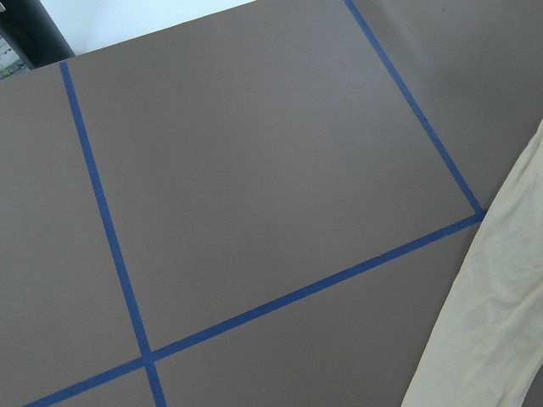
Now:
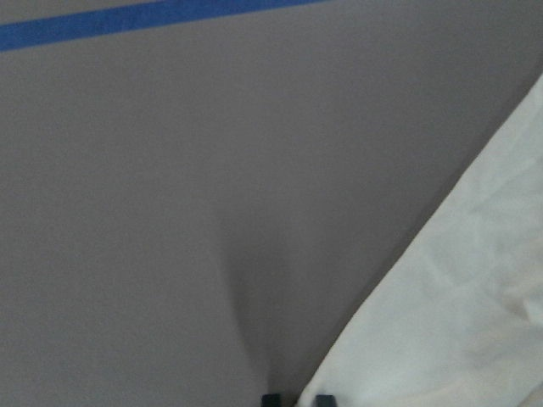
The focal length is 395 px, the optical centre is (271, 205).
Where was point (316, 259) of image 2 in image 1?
[382, 376]
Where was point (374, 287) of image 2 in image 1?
[409, 385]
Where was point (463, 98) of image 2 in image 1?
[424, 297]
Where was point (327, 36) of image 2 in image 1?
[364, 286]
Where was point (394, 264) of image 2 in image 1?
[415, 373]
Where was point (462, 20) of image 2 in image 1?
[415, 266]
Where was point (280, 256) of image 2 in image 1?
[368, 378]
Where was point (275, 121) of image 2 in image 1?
[353, 323]
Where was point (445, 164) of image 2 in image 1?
[424, 326]
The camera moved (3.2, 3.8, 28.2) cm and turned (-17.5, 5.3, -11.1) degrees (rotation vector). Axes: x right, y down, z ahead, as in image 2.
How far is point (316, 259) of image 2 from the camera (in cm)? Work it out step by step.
In image 1: (382, 376)
Lens distortion: small
Without the rotation = (382, 376) rotated by (17.5, -5.3, 11.1) degrees = (316, 257)
Disparity in y = 257 - 259 = -2 px, too small to triangulate
Depth ≈ 16.1 cm
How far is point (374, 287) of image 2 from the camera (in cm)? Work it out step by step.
In image 1: (409, 385)
Lens distortion: small
Without the rotation = (409, 385) rotated by (17.5, -5.3, 11.1) degrees = (337, 268)
Disparity in x = 337 - 374 = -37 px
Pixels from centre = 337 - 271 = 66 px
Depth = (focal length × move right - pixels from centre × move ahead) / disparity = (395 × 3.2 - 66 × 28.2) / (-37) = (1264 - 1861.2) / (-37) = -597.2 / (-37) = 16.1 cm
